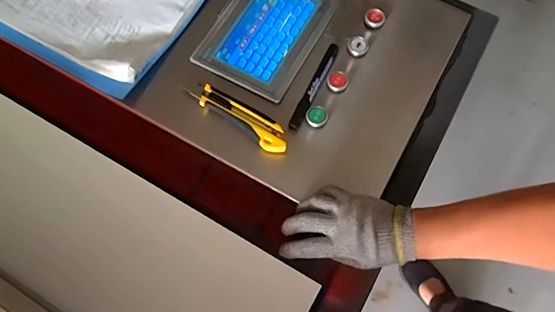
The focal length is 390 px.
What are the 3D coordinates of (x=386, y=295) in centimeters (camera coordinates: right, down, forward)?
(31.1, 39.9, 112.4)

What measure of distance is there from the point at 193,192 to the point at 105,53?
0.781 feet

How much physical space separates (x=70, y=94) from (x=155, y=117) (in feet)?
0.42

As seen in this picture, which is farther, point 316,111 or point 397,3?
point 397,3

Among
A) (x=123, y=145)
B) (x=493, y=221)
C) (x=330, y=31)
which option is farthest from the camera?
(x=330, y=31)

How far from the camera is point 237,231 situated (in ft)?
1.58

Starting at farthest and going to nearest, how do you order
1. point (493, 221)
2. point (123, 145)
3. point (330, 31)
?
1. point (330, 31)
2. point (123, 145)
3. point (493, 221)

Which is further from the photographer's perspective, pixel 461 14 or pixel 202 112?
pixel 461 14

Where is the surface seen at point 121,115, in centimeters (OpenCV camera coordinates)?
(-21.2, -5.5, 53.0)

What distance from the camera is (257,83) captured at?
54.0 cm

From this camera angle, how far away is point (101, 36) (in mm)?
566

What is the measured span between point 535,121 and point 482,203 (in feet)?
3.85

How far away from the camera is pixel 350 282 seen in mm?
469

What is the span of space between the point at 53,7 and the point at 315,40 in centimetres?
39.3

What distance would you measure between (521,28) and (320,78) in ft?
4.23

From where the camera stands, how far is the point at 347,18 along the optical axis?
0.58m

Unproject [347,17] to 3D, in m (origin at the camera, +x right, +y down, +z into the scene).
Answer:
(0.103, -0.204, 0.579)

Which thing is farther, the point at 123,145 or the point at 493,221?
the point at 123,145

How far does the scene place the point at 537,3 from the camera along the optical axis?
1477 mm

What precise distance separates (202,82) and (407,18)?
12.21 inches

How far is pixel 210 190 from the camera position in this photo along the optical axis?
49.8cm

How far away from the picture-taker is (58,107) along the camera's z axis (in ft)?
1.75

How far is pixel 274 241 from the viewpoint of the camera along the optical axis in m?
0.48
